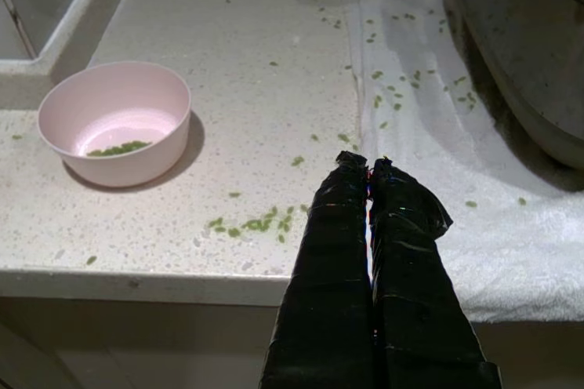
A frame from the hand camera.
<question>How far is the bowl located at (116, 123) from where the picture was taken? Roughly is fine. Reply in plain English.</question>
<answer>The picture puts the bowl located at (116, 123) at a depth of 18 inches.</answer>
<question>I'm about to grab the bowl located at (116, 123). How wide is it? Roughly is fine. Reply in plain English.</question>
<answer>The bowl located at (116, 123) is approximately 5 inches in width.</answer>
